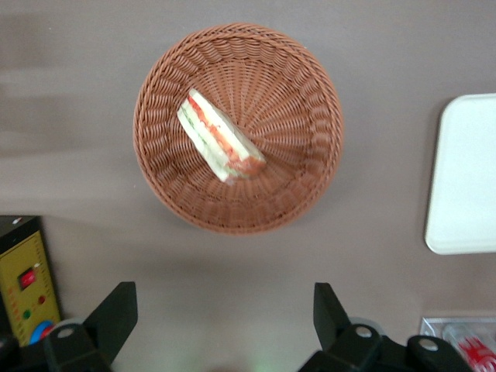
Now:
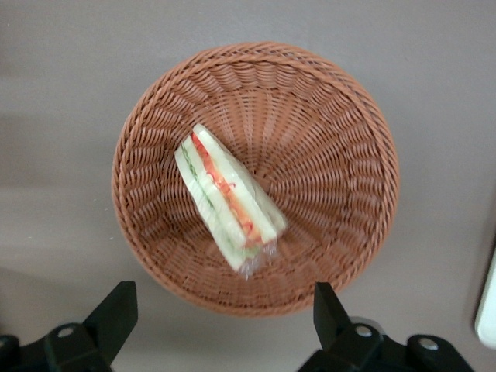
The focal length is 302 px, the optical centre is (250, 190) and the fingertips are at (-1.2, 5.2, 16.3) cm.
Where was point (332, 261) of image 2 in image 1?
[302, 188]
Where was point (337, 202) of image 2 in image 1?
[303, 143]
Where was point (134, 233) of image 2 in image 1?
[152, 174]
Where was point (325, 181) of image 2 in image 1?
[292, 126]
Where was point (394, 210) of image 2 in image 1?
[342, 142]
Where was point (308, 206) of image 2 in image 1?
[281, 147]
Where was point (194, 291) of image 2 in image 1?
[199, 218]
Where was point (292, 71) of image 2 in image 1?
[256, 43]
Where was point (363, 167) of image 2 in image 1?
[317, 112]
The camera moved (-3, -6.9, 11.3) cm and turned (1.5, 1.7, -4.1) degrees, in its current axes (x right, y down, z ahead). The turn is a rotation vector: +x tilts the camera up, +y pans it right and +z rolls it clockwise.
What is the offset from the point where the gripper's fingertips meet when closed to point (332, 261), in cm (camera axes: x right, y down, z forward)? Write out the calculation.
Same point in image 1: (302, 188)
Lens distortion: small
Corrected for the turn = (302, 188) rotated by (-1.5, -1.7, 4.1) degrees = (293, 199)
Parallax in y = 199 - 261 = -62 px
Pixels from centre = 199 - 190 = 9 px
Depth = (focal length * move down - pixels from centre * move ahead) / parallax = (302 * (-6.9) - 9 * 11.3) / (-62) = (-2083.8 - 101.7) / (-62) = -2185.5 / (-62) = 35.2 cm
Right of the camera = (x - centre x) * depth / focal length = (332 - 250) * 35.2 / 302 = 9.6 cm
Down from the camera = (y - centre y) * depth / focal length = (261 - 190) * 35.2 / 302 = 8.3 cm
From the fingertips = (right, down, depth) - fingertips = (9.6, 8.3, 35.2) - (-1.2, 5.2, 16.3) = (10.8, 3.1, 18.9) cm
Between the fingers? no
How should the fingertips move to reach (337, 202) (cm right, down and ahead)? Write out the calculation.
Same point in image 1: (303, 143)
Lens distortion: small
Corrected for the turn = (303, 143) rotated by (-1.5, -1.7, 4.1) degrees = (297, 155)
Parallax in y = 155 - 202 = -47 px
Pixels from centre = 155 - 190 = -35 px
Depth = (focal length * move down - pixels from centre * move ahead) / parallax = (302 * (-6.9) - (-35) * 11.3) / (-47) = (-2083.8 - (-395.5)) / (-47) = -1688.3 / (-47) = 35.9 cm
Right of the camera = (x - centre x) * depth / focal length = (337 - 250) * 35.9 / 302 = 10.3 cm
Down from the camera = (y - centre y) * depth / focal length = (202 - 190) * 35.9 / 302 = 1.4 cm
From the fingertips = (right, down, depth) - fingertips = (10.3, 1.4, 35.9) - (-1.2, 5.2, 16.3) = (11.5, -3.8, 19.6) cm
Between the fingers? no
